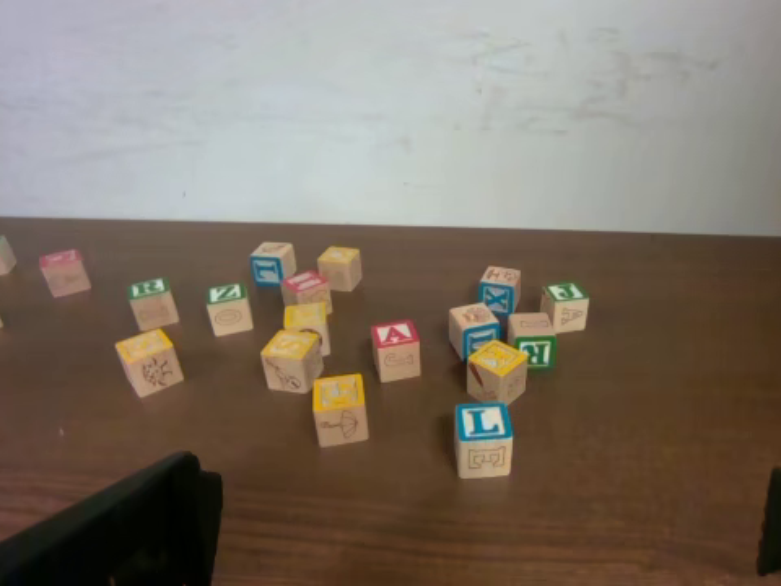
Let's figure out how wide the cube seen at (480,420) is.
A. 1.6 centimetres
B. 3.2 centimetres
B
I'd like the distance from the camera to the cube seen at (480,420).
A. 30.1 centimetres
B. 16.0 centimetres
A
